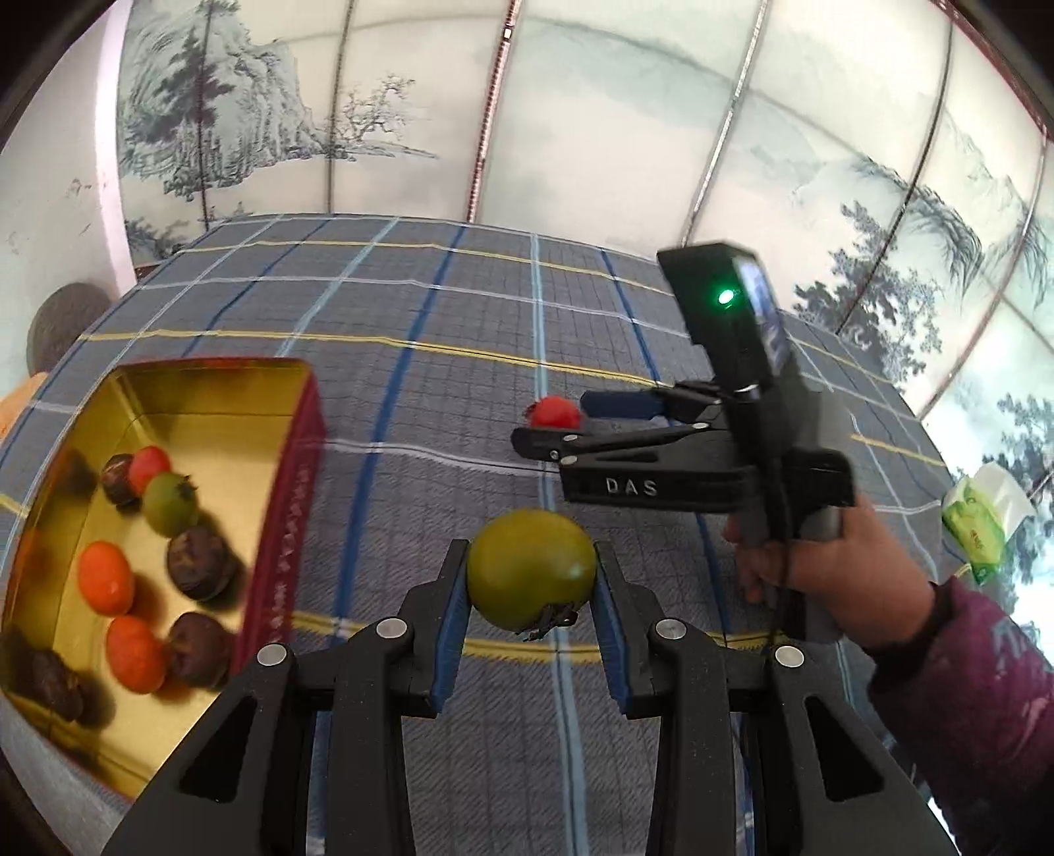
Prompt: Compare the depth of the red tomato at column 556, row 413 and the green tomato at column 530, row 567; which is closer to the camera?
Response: the green tomato

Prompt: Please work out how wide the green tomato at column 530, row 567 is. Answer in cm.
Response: about 3.4 cm

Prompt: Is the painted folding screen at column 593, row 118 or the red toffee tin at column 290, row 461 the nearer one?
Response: the red toffee tin

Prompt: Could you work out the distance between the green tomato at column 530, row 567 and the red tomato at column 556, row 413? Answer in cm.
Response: about 16.2 cm

